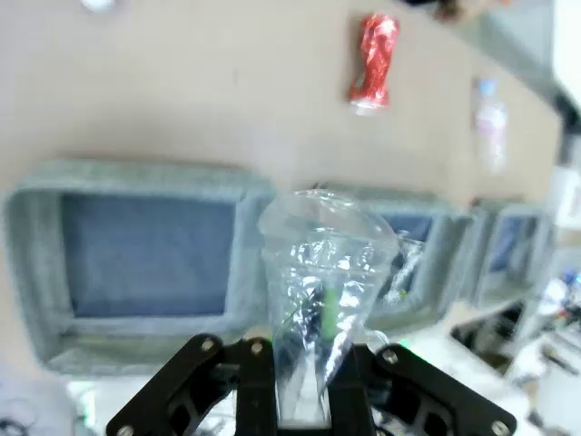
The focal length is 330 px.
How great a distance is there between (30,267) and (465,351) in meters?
1.013

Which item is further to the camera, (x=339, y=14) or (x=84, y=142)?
(x=339, y=14)

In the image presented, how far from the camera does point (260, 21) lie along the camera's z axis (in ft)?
1.055

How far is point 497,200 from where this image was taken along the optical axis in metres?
0.590

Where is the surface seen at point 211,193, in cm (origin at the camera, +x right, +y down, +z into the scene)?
(-7.0, -2.5, 27.8)

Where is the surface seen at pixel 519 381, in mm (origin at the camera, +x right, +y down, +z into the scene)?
(1498, 1050, 1621)

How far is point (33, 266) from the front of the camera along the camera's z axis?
27.5 cm

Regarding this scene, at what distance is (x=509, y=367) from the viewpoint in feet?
5.109

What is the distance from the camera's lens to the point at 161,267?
1.193 feet

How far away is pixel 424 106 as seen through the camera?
0.454 m

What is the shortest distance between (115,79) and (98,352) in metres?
0.308

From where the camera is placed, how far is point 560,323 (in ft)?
5.638

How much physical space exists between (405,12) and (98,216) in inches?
19.05

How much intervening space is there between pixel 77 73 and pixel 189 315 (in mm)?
318

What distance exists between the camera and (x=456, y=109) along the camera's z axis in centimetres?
48.4

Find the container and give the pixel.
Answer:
(319, 263)

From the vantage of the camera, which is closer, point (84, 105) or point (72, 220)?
point (84, 105)

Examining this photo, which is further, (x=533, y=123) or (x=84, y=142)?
(x=533, y=123)
